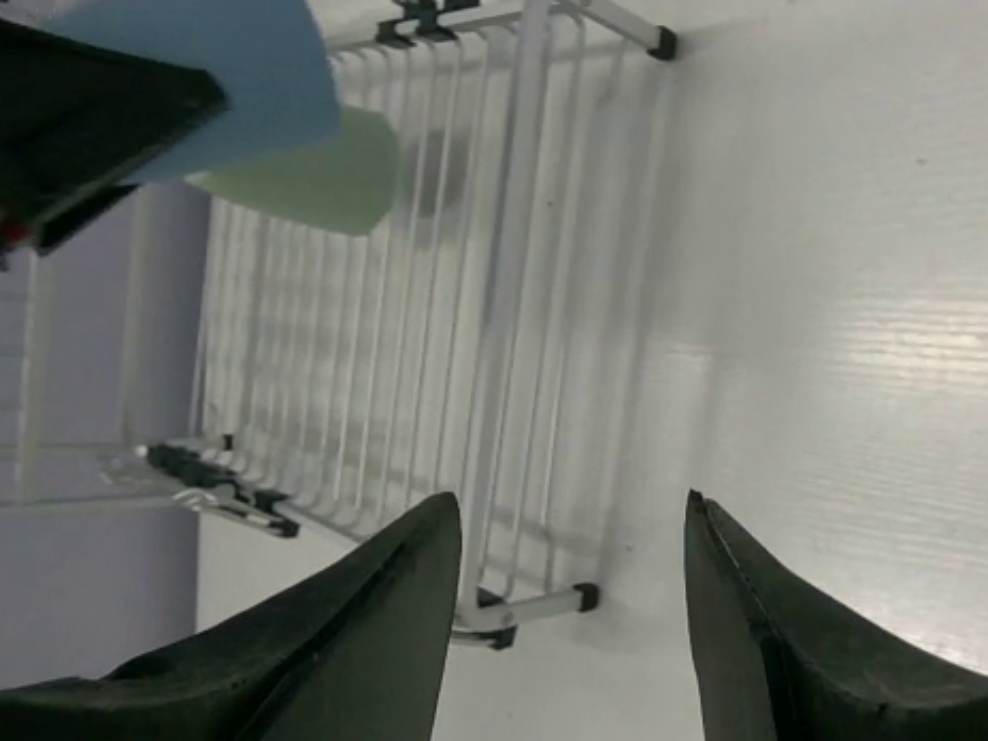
Input: Where does the rack at (433, 333) sit laterally compared with the fingertips? I need it in inches.
Output: 4.2 inches left.
Input: Depth estimate for the blue cup at (231, 77), please. I need it in inches.
Output: 12.6 inches.
Input: Is the gap between the fingertips and the green cup at (316, 184) smaller than 8 inches? Reply YES or NO.
Output: NO.
Input: Estimate how far from the lens the rack at (433, 333) is. I need it in inches.
Output: 21.7 inches.
